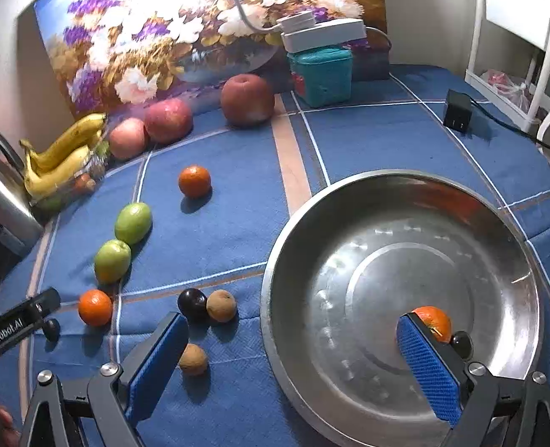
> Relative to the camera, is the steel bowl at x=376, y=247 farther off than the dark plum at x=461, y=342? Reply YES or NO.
YES.
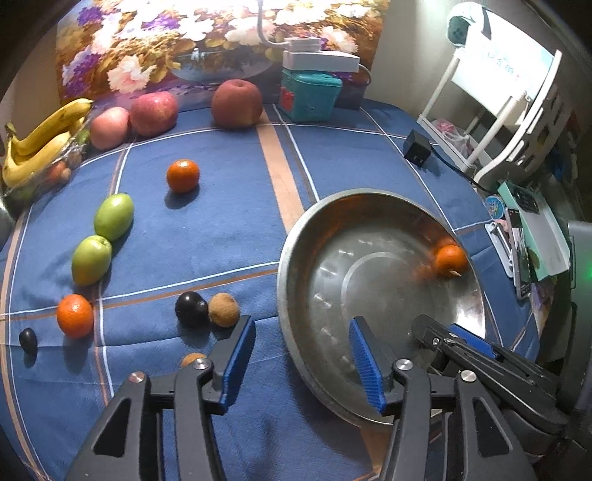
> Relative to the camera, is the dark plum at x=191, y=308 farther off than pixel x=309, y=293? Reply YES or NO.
NO.
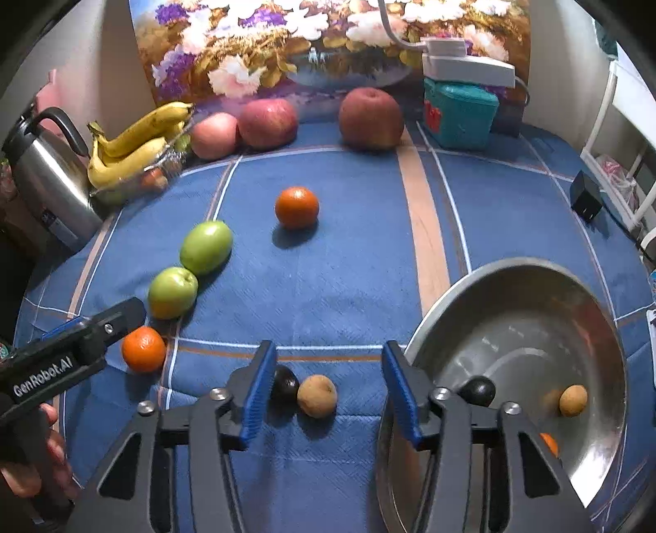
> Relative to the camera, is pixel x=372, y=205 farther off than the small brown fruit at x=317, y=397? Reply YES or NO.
YES.
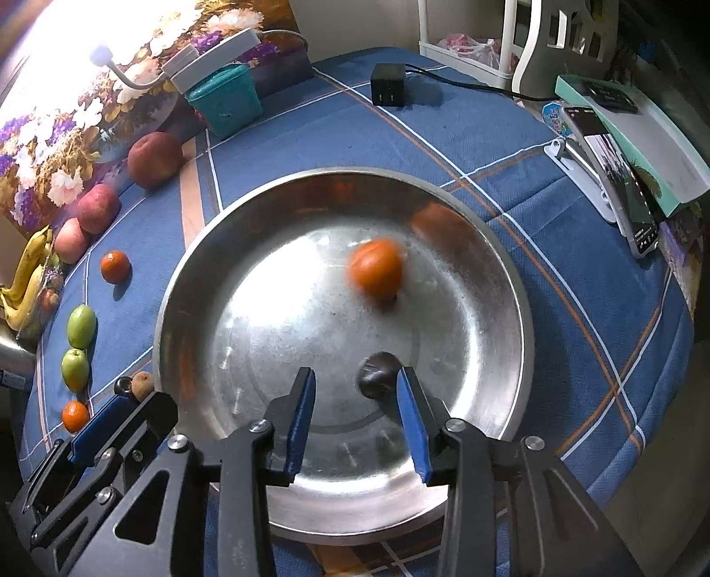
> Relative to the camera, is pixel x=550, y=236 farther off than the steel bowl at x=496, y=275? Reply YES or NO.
YES.
